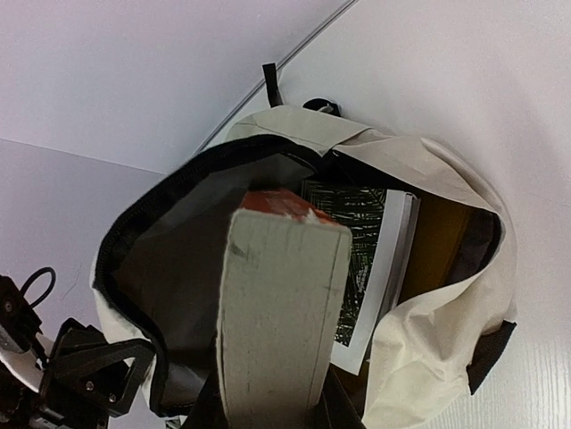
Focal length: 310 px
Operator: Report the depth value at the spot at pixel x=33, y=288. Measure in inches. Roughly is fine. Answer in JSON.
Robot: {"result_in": 23}
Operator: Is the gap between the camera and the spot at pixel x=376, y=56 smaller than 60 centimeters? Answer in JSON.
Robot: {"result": true}
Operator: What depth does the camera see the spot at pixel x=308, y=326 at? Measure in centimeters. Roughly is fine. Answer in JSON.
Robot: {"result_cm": 6}
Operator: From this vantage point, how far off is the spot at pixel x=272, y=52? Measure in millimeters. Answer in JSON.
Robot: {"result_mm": 558}
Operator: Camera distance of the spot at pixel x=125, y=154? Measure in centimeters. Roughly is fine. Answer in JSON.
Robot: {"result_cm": 81}
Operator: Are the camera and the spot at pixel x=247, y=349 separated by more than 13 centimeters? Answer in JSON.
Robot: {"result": false}
